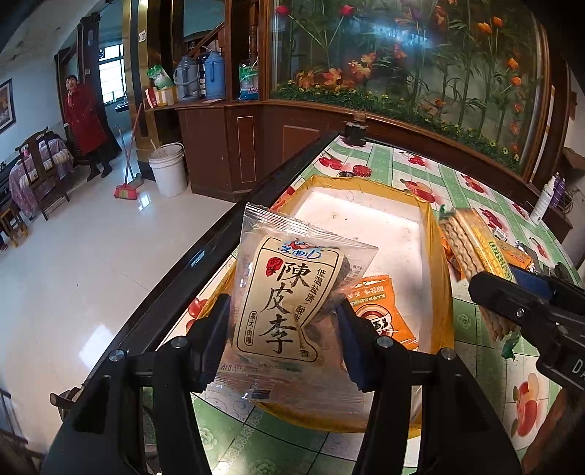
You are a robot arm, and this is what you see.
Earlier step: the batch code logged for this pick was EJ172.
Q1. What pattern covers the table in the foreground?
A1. green and white checks with fruit

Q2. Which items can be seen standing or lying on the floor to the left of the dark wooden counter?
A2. A white bucket, a red dustpan, and a table and chair are on the floor.

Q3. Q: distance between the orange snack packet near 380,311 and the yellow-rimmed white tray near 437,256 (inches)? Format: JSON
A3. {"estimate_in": 3.8}

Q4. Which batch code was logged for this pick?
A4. The logged batch code was EJ172.

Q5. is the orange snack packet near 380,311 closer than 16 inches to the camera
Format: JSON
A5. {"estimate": true}

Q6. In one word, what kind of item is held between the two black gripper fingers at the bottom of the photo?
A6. packet

